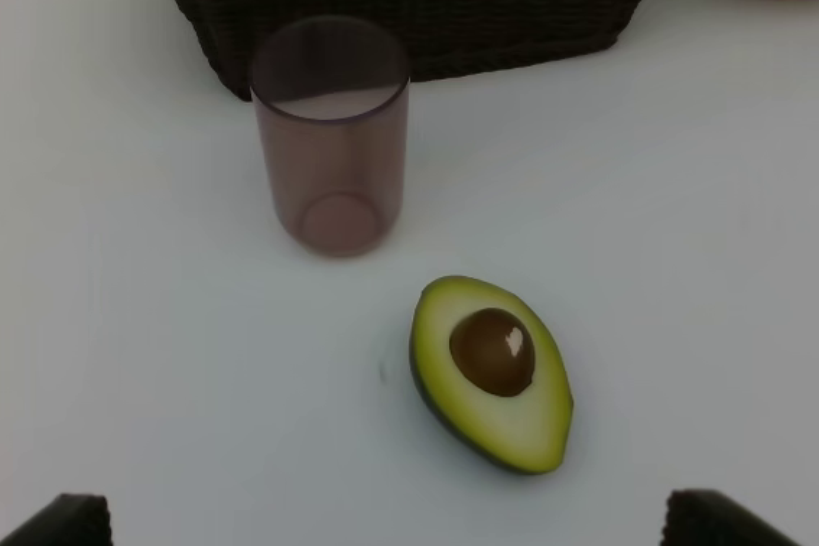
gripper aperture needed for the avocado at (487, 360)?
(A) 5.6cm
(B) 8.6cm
(B)
